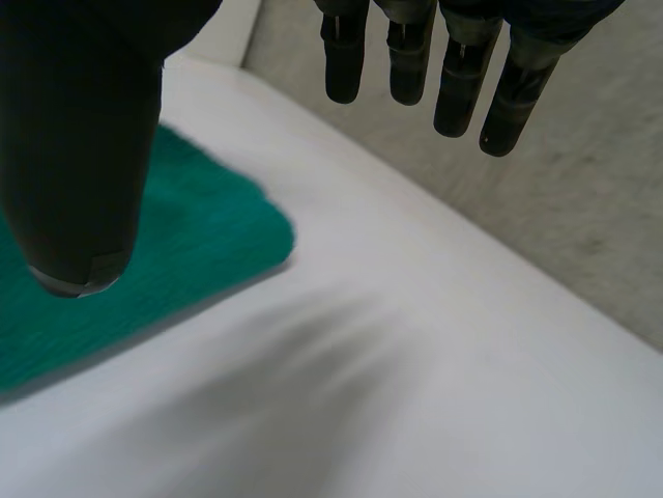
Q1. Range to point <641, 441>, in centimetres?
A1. 33.7

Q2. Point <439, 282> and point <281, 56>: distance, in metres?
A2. 0.658

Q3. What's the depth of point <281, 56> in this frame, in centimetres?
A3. 86.3

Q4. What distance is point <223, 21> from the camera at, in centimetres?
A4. 81.8

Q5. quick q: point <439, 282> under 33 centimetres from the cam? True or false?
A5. false

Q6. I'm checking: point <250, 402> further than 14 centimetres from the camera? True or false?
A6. true

